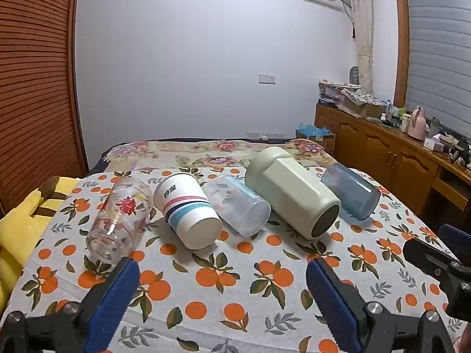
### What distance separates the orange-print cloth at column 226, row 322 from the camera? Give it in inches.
around 7.6 inches

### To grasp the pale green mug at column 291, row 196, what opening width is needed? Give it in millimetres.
around 75 millimetres

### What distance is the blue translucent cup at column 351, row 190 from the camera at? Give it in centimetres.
around 33.6 centimetres

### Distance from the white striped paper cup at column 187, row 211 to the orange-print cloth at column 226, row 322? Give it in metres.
around 0.129 metres

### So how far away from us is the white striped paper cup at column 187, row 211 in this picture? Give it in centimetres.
around 25.7 centimetres

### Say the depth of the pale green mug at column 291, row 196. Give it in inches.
around 11.3 inches

